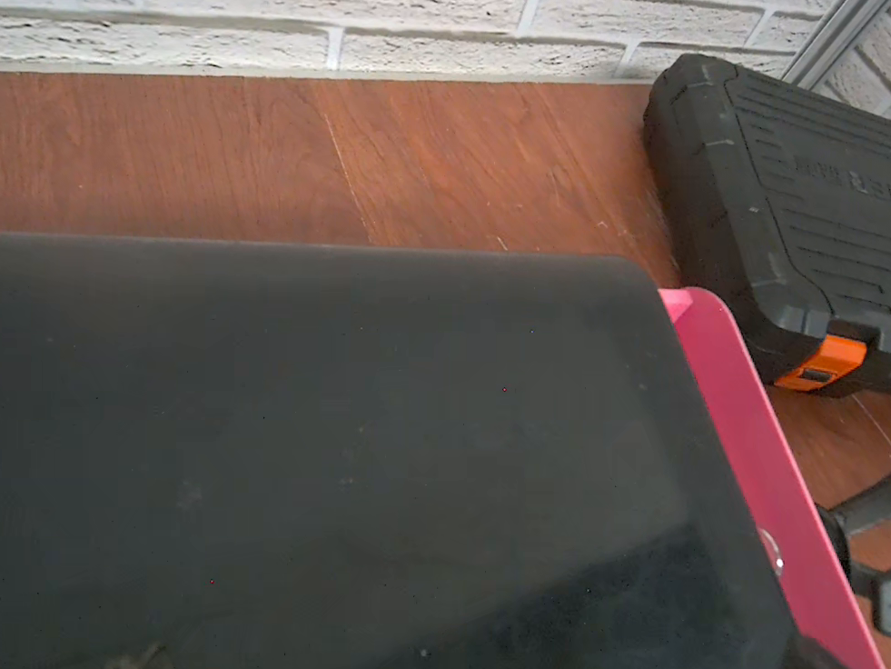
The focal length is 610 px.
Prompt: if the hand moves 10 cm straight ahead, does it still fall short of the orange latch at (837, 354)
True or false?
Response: true

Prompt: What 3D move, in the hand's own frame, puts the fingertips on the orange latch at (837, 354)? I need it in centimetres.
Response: right: 23.3 cm; down: 11.6 cm; forward: 28.4 cm

